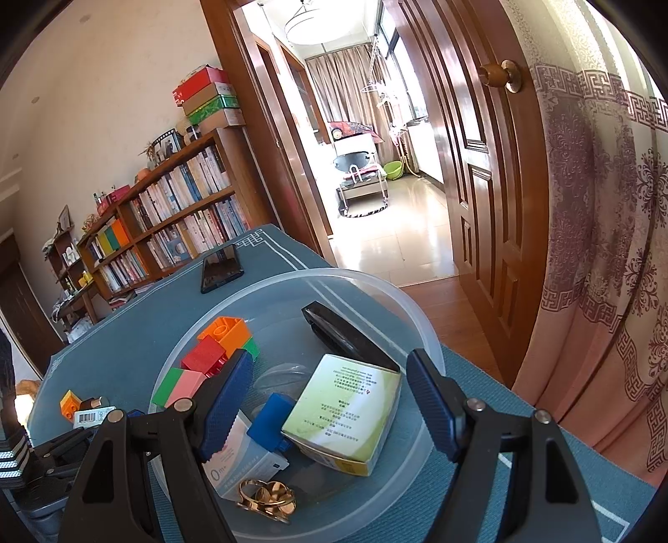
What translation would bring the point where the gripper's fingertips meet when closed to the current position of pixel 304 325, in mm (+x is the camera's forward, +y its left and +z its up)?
(100, 23, 1)

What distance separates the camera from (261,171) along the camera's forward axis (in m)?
1.11

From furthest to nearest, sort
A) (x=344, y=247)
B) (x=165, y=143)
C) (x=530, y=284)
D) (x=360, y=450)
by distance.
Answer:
1. (x=344, y=247)
2. (x=165, y=143)
3. (x=530, y=284)
4. (x=360, y=450)

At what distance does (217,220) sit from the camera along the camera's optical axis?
3.619 feet

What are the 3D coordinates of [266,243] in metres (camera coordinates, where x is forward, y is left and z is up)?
(0.468, 0.116, 0.079)

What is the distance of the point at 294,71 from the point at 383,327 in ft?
14.22

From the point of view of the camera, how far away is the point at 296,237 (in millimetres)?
1275

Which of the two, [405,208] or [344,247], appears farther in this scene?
[405,208]

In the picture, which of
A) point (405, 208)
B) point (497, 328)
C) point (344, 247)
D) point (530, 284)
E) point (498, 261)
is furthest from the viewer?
point (405, 208)

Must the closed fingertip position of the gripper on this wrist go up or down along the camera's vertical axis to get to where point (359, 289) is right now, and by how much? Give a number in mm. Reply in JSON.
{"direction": "up", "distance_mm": 34}

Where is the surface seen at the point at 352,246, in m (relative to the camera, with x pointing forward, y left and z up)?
(2.206, -0.207, 0.340)

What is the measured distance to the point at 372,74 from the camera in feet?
10.48

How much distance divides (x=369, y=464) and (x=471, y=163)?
2.911ft

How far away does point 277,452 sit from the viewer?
0.12 m

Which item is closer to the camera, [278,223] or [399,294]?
[399,294]

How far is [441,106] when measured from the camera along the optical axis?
0.73 metres

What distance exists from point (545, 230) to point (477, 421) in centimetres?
53.3

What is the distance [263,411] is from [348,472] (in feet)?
0.19

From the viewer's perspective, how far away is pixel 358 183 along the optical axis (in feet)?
9.34

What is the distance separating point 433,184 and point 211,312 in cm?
359.4

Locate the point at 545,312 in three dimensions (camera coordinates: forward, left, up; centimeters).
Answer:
(36.8, -42.3, -5.1)

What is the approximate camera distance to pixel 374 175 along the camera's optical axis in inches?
111.78

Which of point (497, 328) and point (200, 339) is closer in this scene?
point (200, 339)

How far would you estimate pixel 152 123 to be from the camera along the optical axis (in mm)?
967

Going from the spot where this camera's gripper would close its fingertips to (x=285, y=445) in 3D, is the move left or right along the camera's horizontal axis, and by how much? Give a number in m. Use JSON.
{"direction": "left", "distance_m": 0.026}

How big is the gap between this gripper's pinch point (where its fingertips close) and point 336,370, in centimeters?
0.8

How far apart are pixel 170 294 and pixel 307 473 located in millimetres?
424
